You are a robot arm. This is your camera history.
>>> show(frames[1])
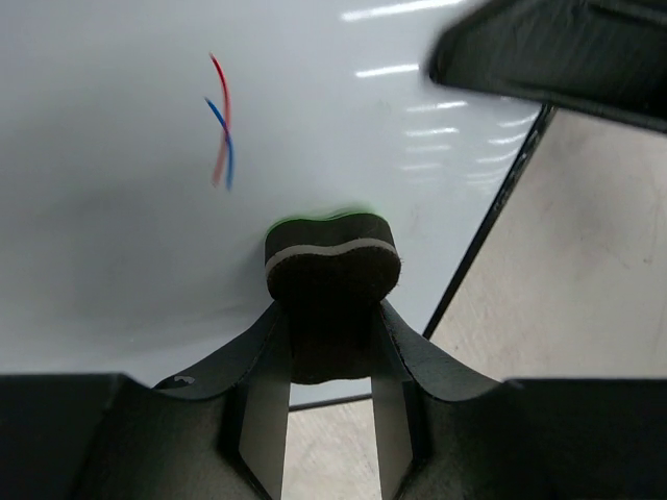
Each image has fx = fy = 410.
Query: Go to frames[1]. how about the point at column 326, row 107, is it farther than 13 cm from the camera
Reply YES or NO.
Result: NO
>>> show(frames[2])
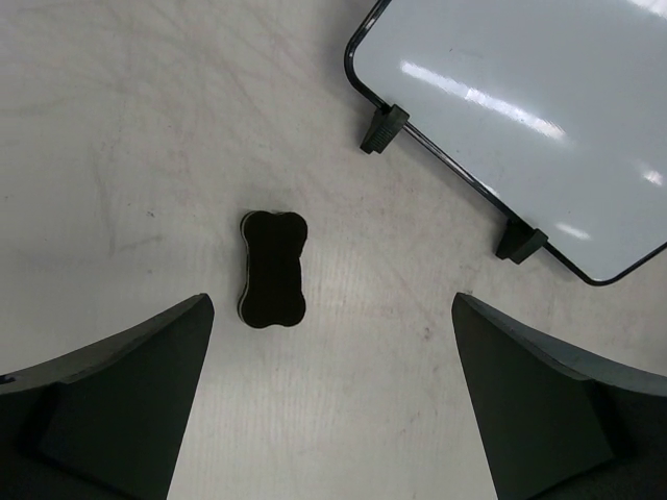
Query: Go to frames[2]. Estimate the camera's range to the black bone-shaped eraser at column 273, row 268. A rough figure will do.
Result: 25 cm
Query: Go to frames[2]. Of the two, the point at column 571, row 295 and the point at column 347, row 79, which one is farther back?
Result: the point at column 571, row 295
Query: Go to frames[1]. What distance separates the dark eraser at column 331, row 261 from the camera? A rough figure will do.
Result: 11 cm
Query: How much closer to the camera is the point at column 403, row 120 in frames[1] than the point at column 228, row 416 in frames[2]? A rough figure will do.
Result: 14 cm
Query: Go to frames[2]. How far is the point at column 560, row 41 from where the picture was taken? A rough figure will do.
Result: 24 cm
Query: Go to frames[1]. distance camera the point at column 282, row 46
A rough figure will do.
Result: 9 cm
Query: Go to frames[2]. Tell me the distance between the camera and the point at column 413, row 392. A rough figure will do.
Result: 31 cm
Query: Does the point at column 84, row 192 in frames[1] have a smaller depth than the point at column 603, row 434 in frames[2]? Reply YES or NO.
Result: NO
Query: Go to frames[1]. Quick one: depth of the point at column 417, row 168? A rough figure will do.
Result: 13 cm
